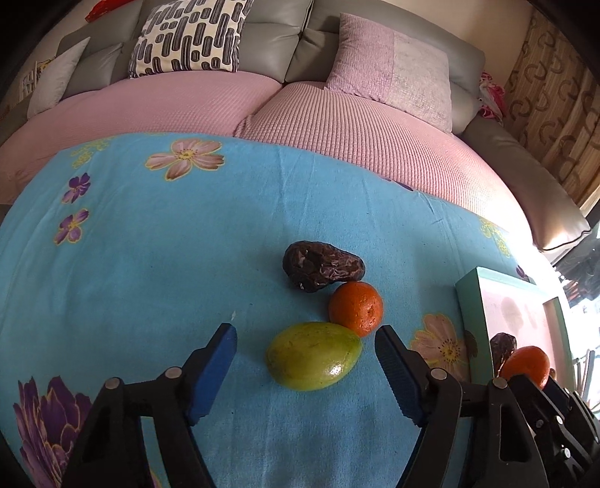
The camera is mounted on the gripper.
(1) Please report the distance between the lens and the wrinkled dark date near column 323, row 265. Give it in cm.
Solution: 13.5 cm
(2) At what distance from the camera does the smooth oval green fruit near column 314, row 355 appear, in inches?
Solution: 4.2 in
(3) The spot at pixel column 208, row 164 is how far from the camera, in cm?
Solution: 20.4 cm
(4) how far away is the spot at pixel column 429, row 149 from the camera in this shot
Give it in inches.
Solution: 14.3 in
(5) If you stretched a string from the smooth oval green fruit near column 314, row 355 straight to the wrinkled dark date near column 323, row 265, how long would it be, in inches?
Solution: 2.1 in
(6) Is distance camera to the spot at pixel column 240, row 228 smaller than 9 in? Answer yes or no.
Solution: yes
